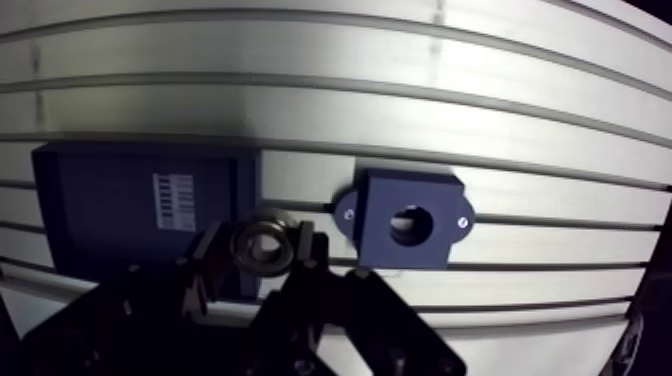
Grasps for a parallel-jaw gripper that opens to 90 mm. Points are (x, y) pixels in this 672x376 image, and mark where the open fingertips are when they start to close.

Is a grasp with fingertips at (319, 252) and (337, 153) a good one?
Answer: No

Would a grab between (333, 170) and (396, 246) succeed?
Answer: No

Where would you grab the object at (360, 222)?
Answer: [[356, 254], [379, 157]]

